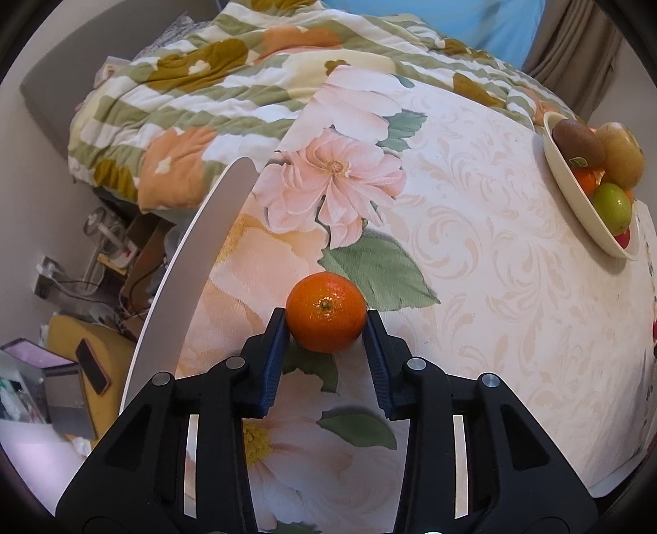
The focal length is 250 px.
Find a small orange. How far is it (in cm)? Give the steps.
Location: (325, 307)
Edge pixels: (296, 283), (353, 340)
Size in pixels = √((353 - 296)² + (340 - 283)²) = 81 px
Real size ≈ 3.5 cm
Depth = focal length · real size / size in pixels = 250 · 3.5 / 81 = 10.8 cm
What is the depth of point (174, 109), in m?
0.491
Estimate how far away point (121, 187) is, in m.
0.493
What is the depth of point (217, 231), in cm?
12.7
